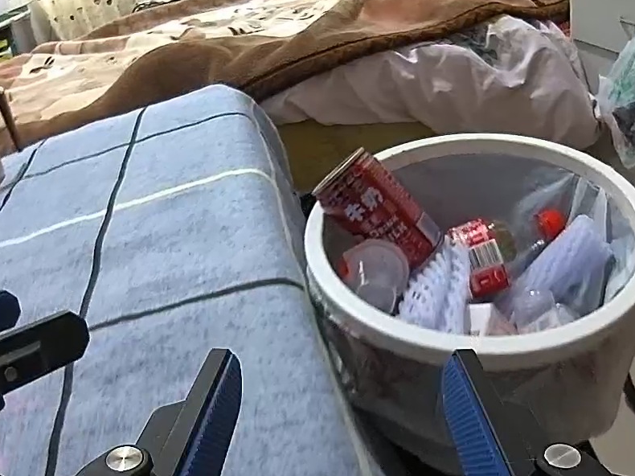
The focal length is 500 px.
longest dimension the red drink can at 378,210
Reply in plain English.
I'd guess 8.6 centimetres.
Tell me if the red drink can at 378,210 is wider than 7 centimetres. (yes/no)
no
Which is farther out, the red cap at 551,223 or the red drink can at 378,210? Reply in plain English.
The red cap is the farther one.
